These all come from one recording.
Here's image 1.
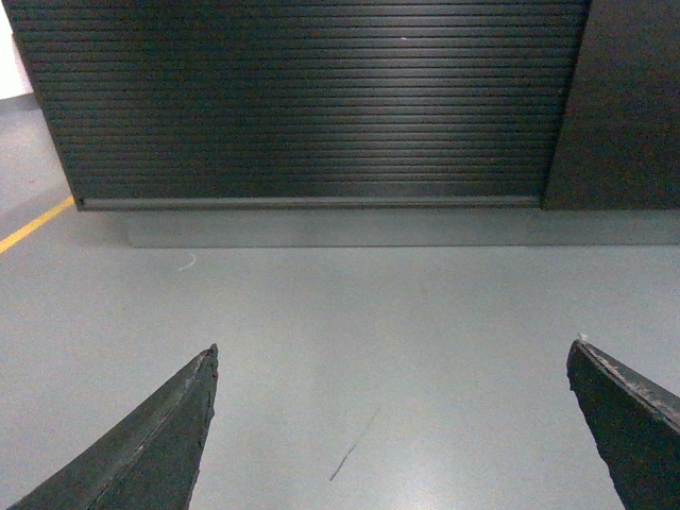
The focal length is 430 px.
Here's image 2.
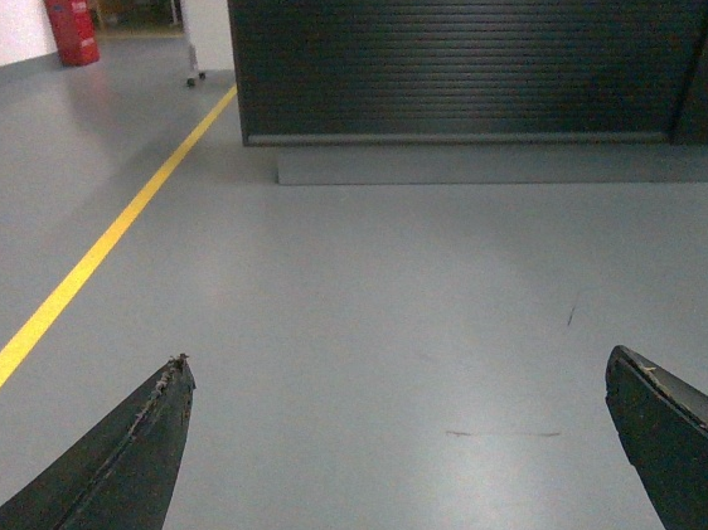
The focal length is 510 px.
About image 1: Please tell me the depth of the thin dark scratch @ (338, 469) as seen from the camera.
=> 0.698 m
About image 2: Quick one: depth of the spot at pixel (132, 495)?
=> 0.077 m
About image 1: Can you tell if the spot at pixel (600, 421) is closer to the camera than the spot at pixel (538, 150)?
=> yes
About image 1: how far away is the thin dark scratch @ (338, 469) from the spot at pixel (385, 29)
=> 0.922 m
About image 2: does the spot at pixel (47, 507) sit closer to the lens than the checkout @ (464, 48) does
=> yes
